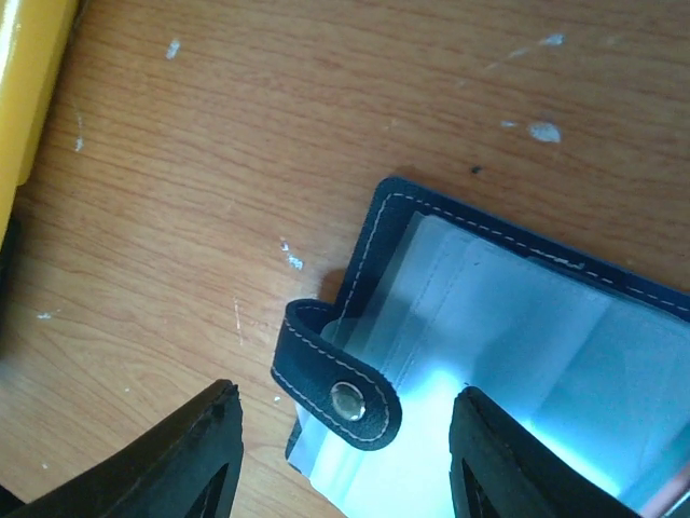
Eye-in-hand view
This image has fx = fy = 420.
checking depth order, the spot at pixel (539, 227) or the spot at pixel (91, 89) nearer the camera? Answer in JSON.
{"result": "spot at pixel (539, 227)"}
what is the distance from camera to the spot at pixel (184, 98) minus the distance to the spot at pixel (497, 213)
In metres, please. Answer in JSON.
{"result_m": 0.026}
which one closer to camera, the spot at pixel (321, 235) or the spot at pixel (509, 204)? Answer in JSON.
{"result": "spot at pixel (509, 204)"}
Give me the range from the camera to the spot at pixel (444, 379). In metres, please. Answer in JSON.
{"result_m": 0.103}
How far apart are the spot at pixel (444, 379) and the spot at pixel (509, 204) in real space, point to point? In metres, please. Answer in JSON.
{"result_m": 0.045}
